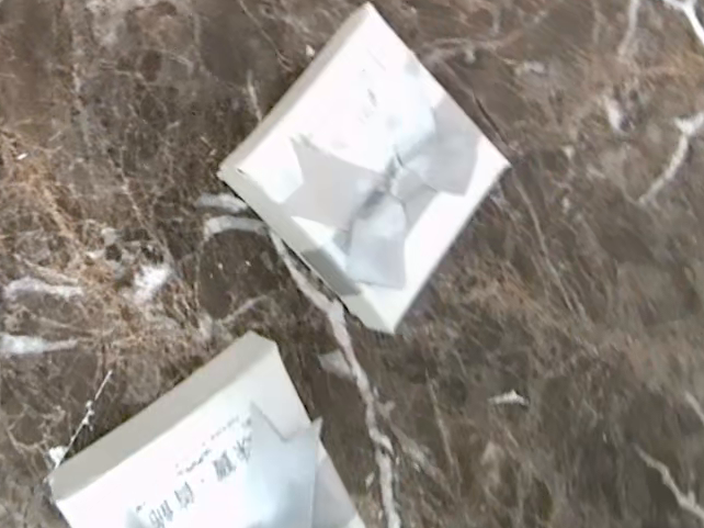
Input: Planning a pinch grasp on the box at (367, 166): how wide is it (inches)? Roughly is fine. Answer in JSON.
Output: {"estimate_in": 3}
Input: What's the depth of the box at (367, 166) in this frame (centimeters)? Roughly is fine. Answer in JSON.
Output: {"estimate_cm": 24}
